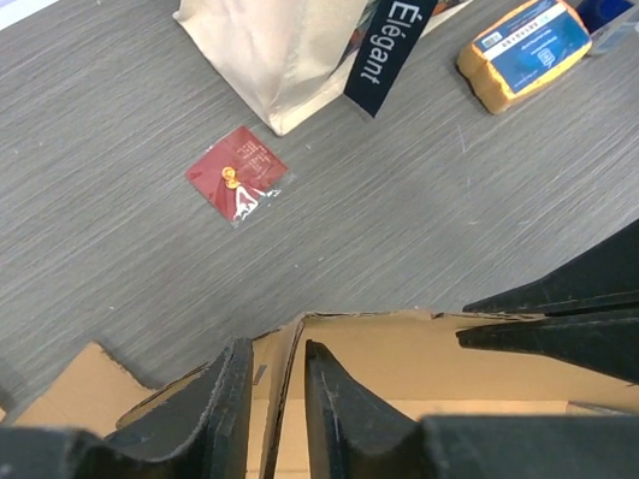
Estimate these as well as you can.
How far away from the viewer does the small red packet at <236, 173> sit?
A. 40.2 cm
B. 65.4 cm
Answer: A
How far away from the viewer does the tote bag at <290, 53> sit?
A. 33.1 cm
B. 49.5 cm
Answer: A
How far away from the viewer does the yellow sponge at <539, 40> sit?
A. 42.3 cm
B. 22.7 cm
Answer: A
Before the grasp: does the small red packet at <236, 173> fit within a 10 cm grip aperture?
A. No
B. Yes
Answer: B
